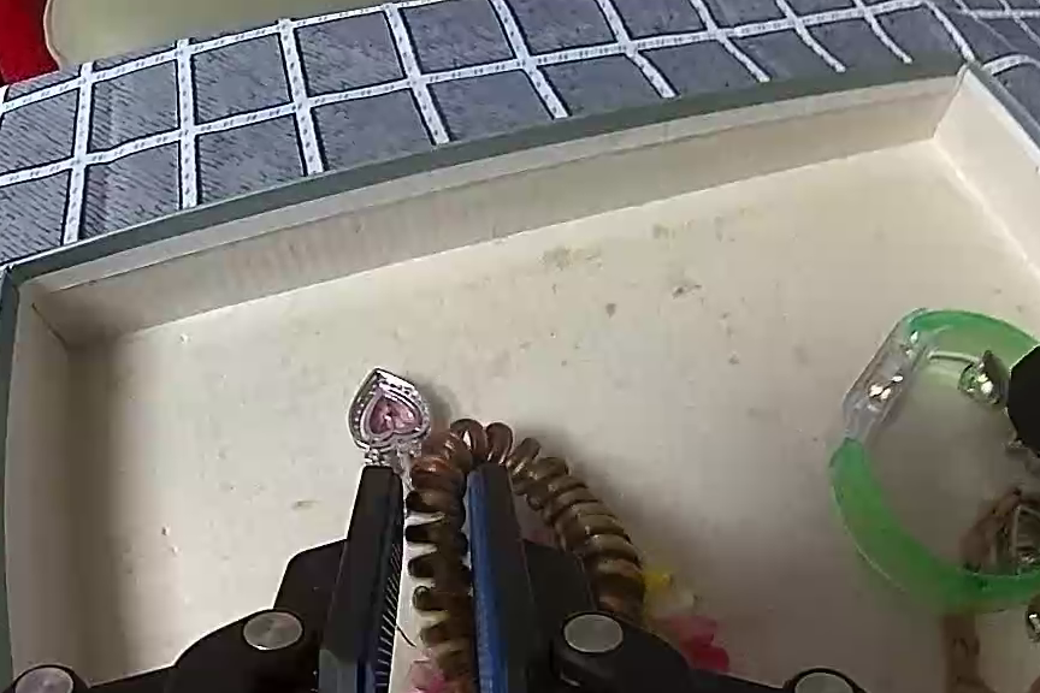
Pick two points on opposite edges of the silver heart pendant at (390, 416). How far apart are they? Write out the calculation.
Real size ≈ 2.0 cm
Endpoints: (367, 464), (408, 381)
Apparent size = √((408 - 367)² + (464 - 381)²) = 93 px
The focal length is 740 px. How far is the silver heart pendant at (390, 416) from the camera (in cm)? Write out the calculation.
Depth = focal length × real size / apparent size = 740 × 2.0 / 93 = 15.9 cm
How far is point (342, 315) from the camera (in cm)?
18.0
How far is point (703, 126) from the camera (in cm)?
18.3
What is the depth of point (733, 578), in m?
0.14
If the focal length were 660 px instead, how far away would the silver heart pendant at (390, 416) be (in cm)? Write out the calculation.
Depth = focal length × real size / apparent size = 660 × 2.0 / 93 = 14.2 cm
